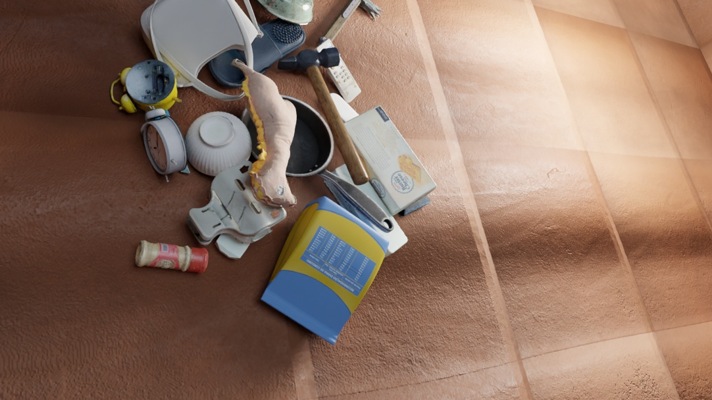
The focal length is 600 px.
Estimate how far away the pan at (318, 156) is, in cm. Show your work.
Edge pixels: (250, 137), (392, 216)
True size across the view: about 30.3 cm
Size in the image = sqrt((392 - 250)^2 + (216 - 137)^2) = 162 px
Depth = focal length * true size / size in the image = 600 * 30.3 / 162 = 112.2 cm
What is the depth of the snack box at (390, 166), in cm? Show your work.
Edge pixels: (357, 115), (418, 207)
True size across the view: about 22.5 cm
Size in the image = sqrt((418 - 357)^2 + (207 - 115)^2) = 110 px
Depth = focal length * true size / size in the image = 600 * 22.5 / 110 = 122.7 cm
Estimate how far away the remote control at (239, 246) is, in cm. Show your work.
Edge pixels: (217, 239), (270, 231)
True size across the view: about 9.4 cm
Size in the image = sqrt((270 - 217)^2 + (239 - 231)^2) = 54 px
Depth = focal length * true size / size in the image = 600 * 9.4 / 54 = 104.4 cm
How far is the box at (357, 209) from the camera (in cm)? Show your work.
Edge pixels: (326, 169), (399, 248)
True size across the view: about 21.2 cm
Size in the image = sqrt((399 - 326)^2 + (248 - 169)^2) = 108 px
Depth = focal length * true size / size in the image = 600 * 21.2 / 108 = 117.8 cm
